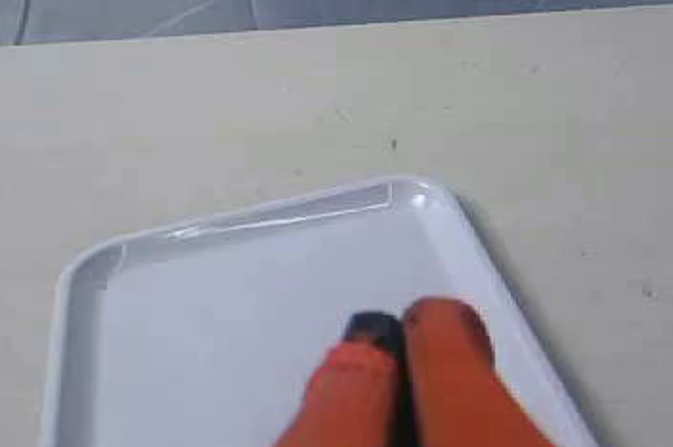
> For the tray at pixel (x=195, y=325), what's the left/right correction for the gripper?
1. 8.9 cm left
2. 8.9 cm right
1
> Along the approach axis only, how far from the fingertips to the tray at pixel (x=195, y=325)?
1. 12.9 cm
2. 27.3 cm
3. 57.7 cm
2
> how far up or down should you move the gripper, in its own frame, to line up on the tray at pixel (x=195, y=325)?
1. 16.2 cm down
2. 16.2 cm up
1
